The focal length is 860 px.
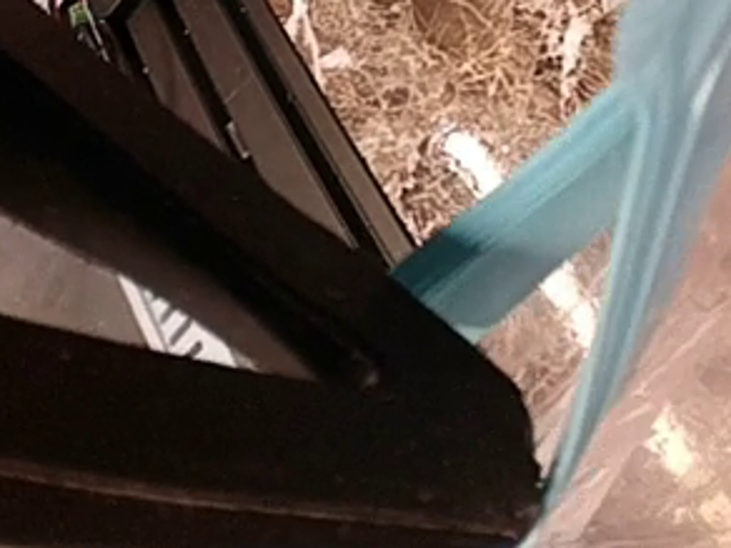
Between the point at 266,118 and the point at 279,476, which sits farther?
the point at 266,118

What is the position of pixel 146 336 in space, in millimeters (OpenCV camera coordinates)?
(-93, 28, 357)

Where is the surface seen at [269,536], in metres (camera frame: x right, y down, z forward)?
(-0.007, 0.019, 0.060)

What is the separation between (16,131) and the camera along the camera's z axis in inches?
2.94

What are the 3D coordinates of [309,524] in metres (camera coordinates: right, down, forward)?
(-0.004, 0.018, 0.060)

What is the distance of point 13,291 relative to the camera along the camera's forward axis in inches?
16.50

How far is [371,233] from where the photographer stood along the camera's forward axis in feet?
0.974

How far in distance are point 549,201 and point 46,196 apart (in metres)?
0.048

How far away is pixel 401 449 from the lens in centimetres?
6.8

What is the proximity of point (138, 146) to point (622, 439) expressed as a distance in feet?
0.660

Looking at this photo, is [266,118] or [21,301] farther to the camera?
[21,301]

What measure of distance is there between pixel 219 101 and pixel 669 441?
22.0 cm

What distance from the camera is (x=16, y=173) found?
7.6 centimetres

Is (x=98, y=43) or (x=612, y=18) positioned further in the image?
(x=98, y=43)

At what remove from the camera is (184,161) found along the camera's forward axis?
0.075 m

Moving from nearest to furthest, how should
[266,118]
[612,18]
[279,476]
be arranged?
1. [279,476]
2. [612,18]
3. [266,118]

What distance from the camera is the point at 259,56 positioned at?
33.2 cm

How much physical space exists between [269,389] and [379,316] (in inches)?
0.57

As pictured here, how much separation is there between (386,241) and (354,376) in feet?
0.725

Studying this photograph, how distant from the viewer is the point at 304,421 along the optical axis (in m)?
0.064

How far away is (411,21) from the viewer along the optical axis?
291mm

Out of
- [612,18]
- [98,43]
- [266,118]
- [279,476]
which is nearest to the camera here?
[279,476]

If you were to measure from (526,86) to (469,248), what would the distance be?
7.56 inches
